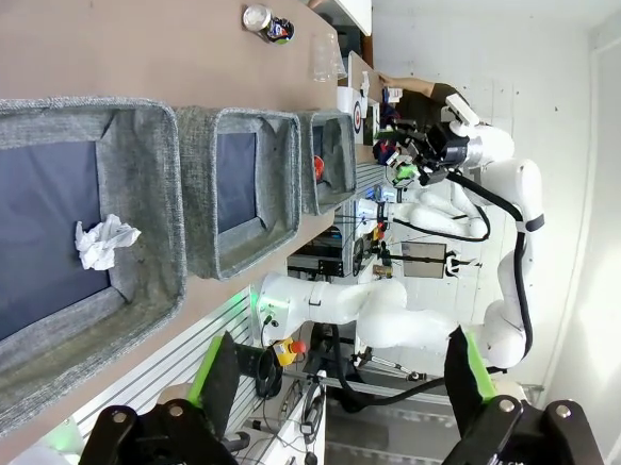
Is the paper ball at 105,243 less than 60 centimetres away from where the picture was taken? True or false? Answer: True.
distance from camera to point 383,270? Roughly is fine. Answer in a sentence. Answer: Seen from the camera, point 383,270 lies at a depth of 253 centimetres.
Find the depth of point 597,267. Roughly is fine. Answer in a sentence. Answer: From the look of it, point 597,267 is 260 centimetres from the camera.
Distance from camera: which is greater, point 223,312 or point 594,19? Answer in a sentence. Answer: Between point 223,312 and point 594,19, the greater distance from the camera belongs to point 594,19.
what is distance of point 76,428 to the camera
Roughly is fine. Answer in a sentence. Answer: The estimated depth of point 76,428 from the camera is 47 centimetres.
